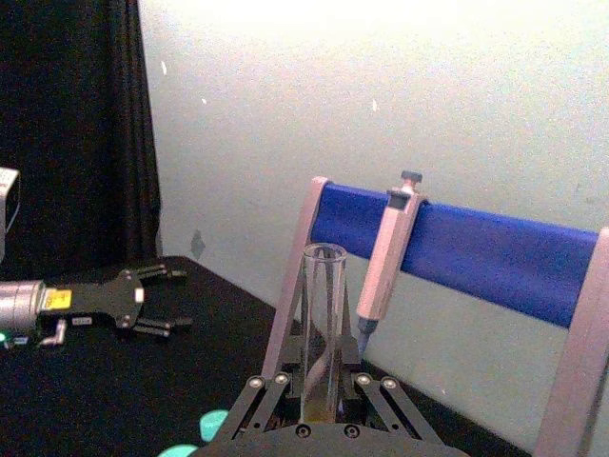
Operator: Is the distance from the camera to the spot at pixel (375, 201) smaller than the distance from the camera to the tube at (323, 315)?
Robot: No
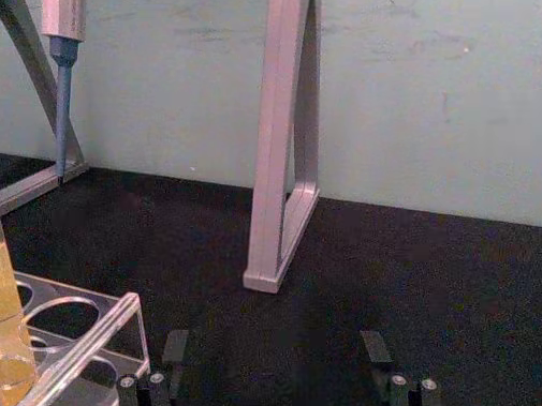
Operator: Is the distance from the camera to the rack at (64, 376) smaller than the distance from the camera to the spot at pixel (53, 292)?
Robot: Yes
